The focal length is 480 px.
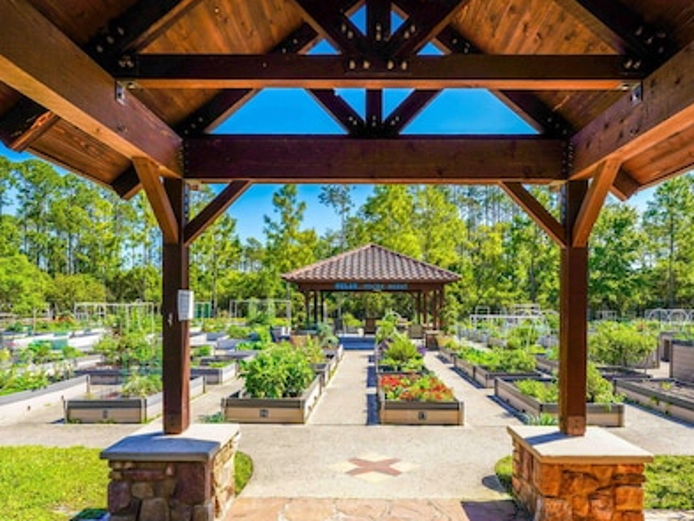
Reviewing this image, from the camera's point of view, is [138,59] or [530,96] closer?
[138,59]

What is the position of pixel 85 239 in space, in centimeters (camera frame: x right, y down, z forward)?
(-1809, -129, 3438)

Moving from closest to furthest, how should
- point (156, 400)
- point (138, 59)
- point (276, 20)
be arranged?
point (138, 59) → point (276, 20) → point (156, 400)

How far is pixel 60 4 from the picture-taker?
2.88m

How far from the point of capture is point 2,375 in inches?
250

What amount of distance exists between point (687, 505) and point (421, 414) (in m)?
3.95

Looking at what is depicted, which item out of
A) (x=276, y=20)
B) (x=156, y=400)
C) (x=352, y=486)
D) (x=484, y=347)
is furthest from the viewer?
(x=484, y=347)

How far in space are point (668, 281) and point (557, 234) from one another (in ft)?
111

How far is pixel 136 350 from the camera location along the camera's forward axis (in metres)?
11.8

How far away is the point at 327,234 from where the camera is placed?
4623 centimetres

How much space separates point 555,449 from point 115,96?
4.22m

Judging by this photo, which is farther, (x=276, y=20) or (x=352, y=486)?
(x=352, y=486)

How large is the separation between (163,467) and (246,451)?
2.54m

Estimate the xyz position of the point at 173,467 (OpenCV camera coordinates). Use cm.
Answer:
(-141, 170, 384)

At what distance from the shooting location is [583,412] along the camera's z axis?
416cm

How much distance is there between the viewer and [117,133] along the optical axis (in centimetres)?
335

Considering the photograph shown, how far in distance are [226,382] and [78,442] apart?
5.20m

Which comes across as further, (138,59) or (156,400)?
(156,400)

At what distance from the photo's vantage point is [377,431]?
23.7ft

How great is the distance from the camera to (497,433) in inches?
278

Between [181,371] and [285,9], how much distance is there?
323cm

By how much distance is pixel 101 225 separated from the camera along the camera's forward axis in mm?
29350

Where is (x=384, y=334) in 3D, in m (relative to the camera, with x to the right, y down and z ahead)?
(1.32, 2.63, 16.34)
